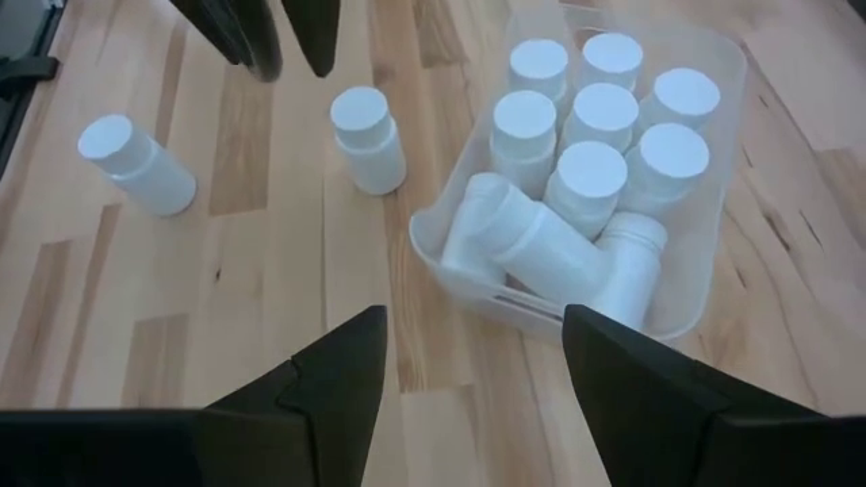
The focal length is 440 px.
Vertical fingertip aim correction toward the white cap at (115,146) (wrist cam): up
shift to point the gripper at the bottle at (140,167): 20.7 centimeters to the left, 0.3 centimeters up
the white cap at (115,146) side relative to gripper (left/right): left
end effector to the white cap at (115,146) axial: 18.2 centimeters
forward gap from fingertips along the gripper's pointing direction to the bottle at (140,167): 19.3 centimeters
